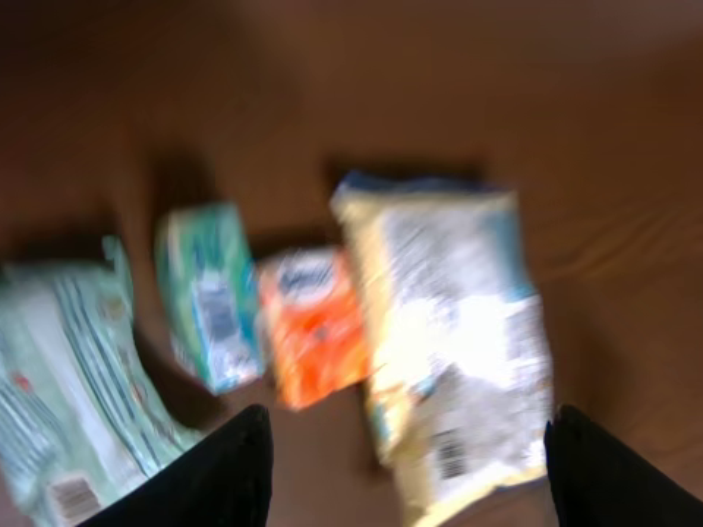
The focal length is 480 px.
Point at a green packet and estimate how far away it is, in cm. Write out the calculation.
Location: (202, 251)
Edge pixels: (193, 210), (229, 389)
Apparent span = √((229 − 193)² + (389 − 210)²) = 183 px
Real span ≈ 7.6 cm
Distance = focal length × real span / apparent span = 480 × 7.6 / 183 = 19.9 cm
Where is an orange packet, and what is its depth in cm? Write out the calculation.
Location: (306, 286)
Edge pixels: (298, 251), (328, 392)
Apparent span = √((328 − 298)² + (392 − 251)²) = 144 px
Real span ≈ 7.6 cm
Distance = focal length × real span / apparent span = 480 × 7.6 / 144 = 25.3 cm
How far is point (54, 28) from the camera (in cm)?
20.6
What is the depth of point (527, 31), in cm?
39.4
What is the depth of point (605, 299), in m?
0.46
